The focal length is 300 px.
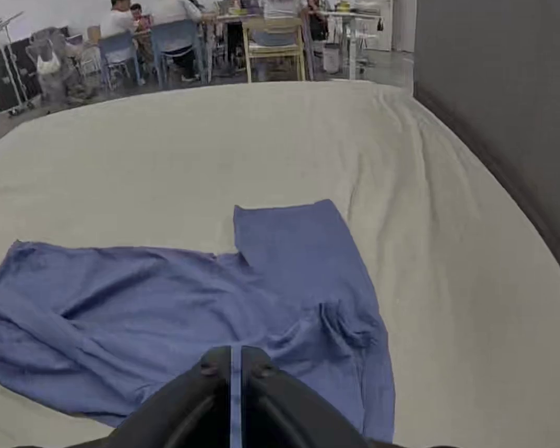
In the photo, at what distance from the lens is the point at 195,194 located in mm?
556

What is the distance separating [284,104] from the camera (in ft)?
3.079

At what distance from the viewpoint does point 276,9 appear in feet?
7.233

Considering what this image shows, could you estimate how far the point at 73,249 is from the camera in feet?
1.391

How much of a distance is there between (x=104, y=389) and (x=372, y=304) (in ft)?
1.090

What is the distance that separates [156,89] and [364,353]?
369.7 centimetres

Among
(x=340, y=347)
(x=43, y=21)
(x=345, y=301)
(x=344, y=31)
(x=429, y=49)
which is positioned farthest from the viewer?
(x=43, y=21)

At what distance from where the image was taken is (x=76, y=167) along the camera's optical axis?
67.9cm

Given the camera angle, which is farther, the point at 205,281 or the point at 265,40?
the point at 265,40

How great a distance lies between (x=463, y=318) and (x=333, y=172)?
1.218 ft

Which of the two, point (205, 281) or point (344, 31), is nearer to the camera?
point (205, 281)

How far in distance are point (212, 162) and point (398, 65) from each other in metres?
4.758

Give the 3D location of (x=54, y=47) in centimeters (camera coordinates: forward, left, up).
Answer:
(234.6, 251.8, 211.1)

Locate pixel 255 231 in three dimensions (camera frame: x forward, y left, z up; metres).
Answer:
(0.451, 0.037, -0.012)

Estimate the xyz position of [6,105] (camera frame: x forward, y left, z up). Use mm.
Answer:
(3376, 4673, 2168)

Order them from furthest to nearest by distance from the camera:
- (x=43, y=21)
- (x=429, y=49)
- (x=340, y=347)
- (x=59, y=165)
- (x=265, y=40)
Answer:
1. (x=43, y=21)
2. (x=265, y=40)
3. (x=429, y=49)
4. (x=59, y=165)
5. (x=340, y=347)

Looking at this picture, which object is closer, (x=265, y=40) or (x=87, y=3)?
(x=265, y=40)

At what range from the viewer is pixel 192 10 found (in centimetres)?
243.7

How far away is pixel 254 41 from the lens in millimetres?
2536

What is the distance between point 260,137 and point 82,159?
1.686ft

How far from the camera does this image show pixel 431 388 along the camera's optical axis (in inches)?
10.90

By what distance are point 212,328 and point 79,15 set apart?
712.8 centimetres

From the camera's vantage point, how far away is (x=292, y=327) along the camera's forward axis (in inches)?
12.85
